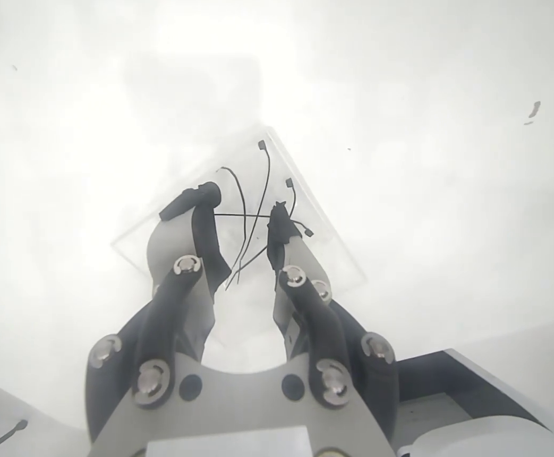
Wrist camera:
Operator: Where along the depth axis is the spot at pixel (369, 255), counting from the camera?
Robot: 0.183m
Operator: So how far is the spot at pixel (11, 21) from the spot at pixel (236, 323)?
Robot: 0.224m
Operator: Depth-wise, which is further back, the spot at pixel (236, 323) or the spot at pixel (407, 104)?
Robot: the spot at pixel (236, 323)
